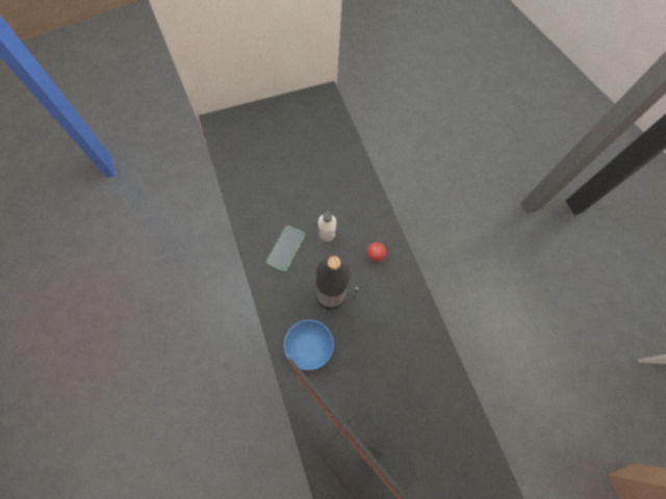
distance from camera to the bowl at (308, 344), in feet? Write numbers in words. four feet
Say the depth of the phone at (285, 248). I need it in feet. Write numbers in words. four feet
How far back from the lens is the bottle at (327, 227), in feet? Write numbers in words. four feet
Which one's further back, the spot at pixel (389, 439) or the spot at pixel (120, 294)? the spot at pixel (120, 294)
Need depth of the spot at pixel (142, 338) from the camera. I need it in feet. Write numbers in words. seven feet
